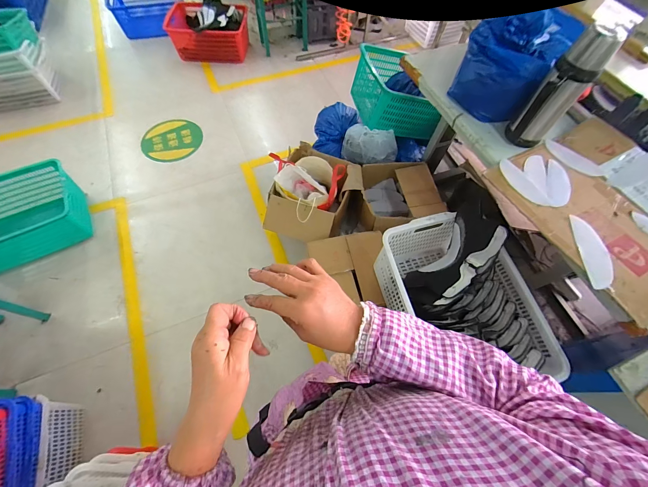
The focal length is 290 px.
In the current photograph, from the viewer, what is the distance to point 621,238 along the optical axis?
0.80m

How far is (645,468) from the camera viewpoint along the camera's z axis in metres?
0.19

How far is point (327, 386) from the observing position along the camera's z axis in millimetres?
445

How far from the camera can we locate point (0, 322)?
1370 mm

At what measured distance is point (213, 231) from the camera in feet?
5.22

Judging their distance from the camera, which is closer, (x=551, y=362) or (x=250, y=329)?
(x=250, y=329)

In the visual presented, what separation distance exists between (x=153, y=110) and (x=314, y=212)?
5.259 feet

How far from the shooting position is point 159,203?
5.601 feet

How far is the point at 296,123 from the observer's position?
2.15m

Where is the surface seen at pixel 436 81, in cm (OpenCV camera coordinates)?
(43.7, -62.8, 113.0)

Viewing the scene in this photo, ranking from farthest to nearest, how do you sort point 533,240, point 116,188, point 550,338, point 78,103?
point 78,103
point 116,188
point 533,240
point 550,338

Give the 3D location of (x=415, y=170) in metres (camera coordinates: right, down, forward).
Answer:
(0.451, -0.364, 1.442)

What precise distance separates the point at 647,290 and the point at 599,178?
0.38 m

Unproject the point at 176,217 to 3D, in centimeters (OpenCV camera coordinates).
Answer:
(-84.0, -14.8, 165.4)

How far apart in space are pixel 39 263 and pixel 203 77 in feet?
5.48

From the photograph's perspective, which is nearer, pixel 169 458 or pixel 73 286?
pixel 169 458

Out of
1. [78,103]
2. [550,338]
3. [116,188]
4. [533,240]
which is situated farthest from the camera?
[78,103]

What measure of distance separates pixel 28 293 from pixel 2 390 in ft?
1.39

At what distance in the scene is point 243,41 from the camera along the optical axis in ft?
7.43

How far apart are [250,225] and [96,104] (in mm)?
1643

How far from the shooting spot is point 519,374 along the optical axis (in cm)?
31.6

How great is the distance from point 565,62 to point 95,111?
8.687ft

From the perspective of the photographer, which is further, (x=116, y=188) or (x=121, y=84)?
(x=121, y=84)
